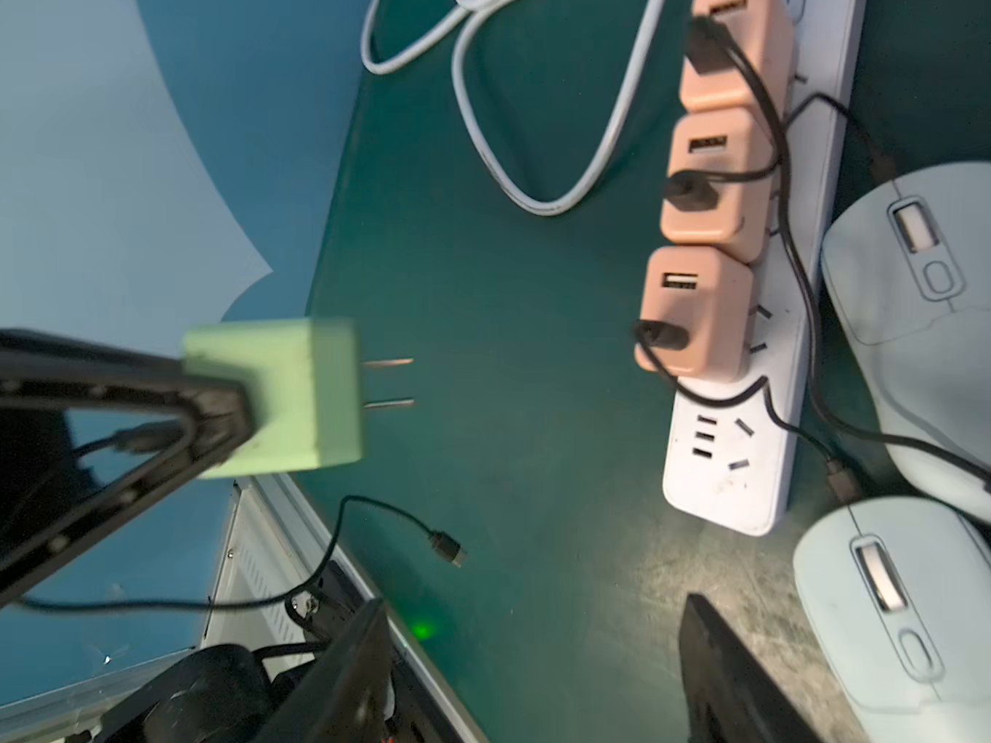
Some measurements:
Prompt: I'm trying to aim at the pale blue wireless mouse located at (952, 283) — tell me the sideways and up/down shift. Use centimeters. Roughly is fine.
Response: right by 13 / up by 4

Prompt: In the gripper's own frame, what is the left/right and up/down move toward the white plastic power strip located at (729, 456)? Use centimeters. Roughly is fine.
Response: right by 8 / down by 3

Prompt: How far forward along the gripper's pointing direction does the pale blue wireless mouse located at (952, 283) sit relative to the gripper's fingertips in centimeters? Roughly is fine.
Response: 8

